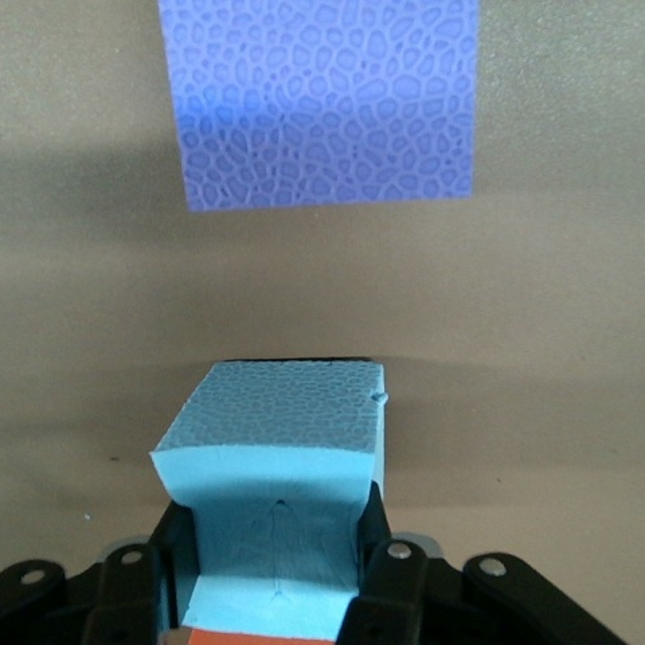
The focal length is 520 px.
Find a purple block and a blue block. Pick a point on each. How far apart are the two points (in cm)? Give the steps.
Purple block: at (320, 101), depth ≈ 14.2 cm
Blue block: at (273, 504), depth ≈ 13.1 cm
Gap in the image plane ≈ 10.7 cm
Depth gap = 14.2 - 13.1 = 1.1 cm
Straight-line distance = √(gap in the image plane² + depth gap²) = √(10.7² + 1.1²) = 10.8 cm
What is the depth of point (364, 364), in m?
0.178
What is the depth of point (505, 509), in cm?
20.1
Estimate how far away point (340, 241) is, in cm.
16.8
